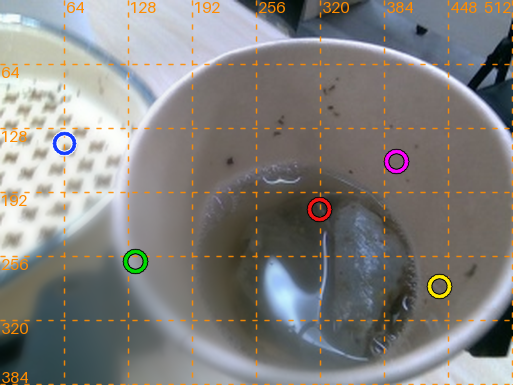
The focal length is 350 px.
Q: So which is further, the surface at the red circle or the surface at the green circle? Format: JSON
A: {"estimate": "surface at the red circle"}
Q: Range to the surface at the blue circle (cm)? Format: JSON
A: {"estimate_cm": 15.5}
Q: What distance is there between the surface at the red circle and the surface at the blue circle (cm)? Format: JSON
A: {"estimate_cm": 11.4}
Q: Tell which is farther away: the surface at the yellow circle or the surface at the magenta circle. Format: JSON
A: {"estimate": "surface at the magenta circle"}
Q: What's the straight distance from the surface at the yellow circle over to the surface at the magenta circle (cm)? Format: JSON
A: {"estimate_cm": 4.1}
